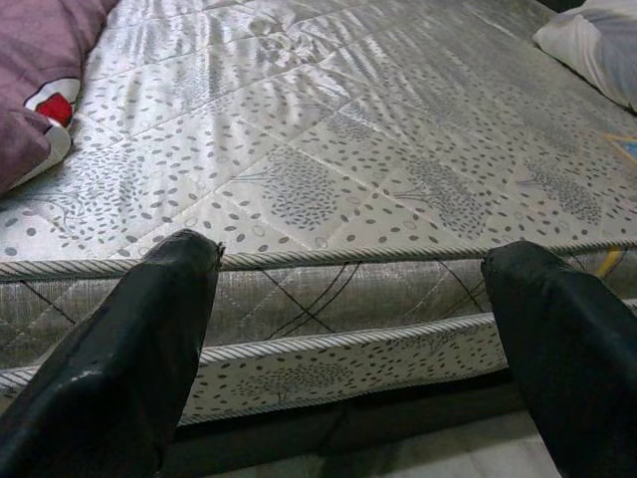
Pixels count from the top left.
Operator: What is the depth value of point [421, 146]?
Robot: Maybe 460 millimeters.
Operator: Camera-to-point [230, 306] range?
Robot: Maybe 291 millimeters.
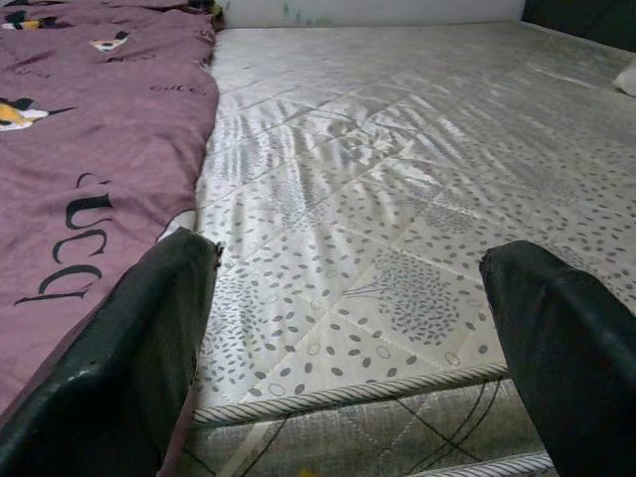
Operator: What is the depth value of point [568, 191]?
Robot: Maybe 489 millimeters.
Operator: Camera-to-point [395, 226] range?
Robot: Maybe 422 millimeters.
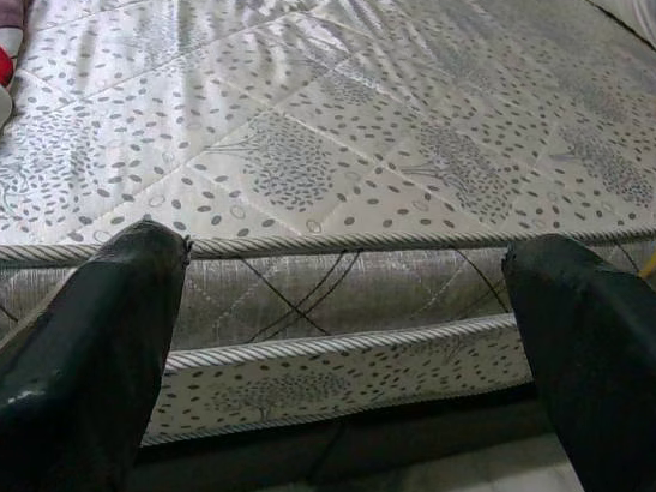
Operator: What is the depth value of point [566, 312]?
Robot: Maybe 80 millimeters.
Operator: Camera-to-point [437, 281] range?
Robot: Maybe 344 millimeters.
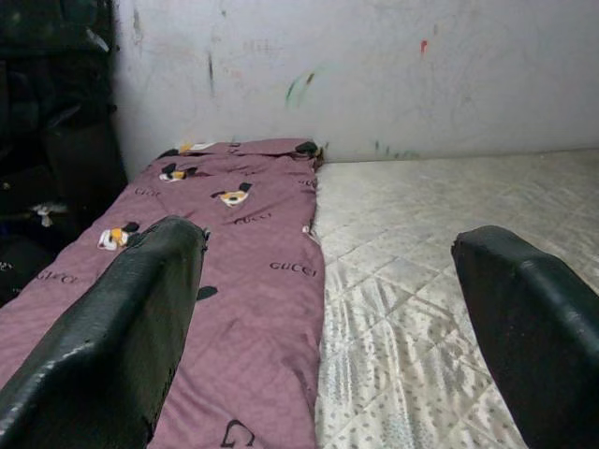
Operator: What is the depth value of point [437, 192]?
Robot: Maybe 1132 millimeters.
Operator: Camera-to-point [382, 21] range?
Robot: Maybe 1222 millimeters.
